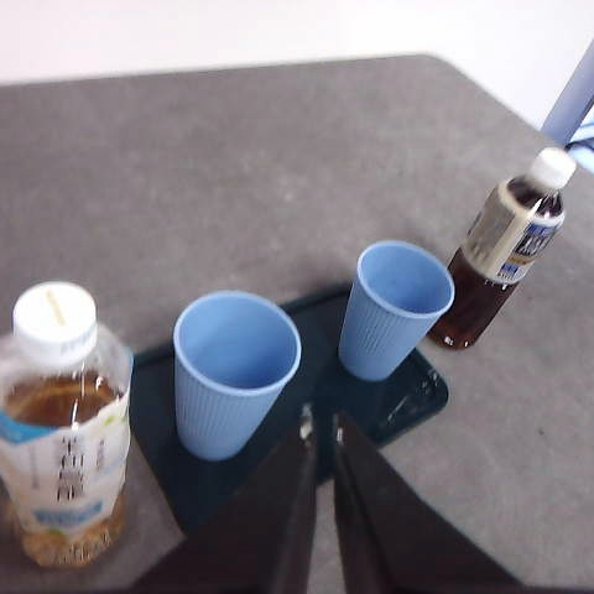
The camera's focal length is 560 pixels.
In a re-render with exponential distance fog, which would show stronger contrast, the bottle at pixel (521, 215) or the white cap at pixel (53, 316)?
the white cap
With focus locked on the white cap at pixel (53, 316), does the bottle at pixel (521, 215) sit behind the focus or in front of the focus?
behind the focus
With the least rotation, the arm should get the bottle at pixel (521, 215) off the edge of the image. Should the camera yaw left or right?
left
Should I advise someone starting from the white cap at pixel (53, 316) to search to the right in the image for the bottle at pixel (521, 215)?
yes
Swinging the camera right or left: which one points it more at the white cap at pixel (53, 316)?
left
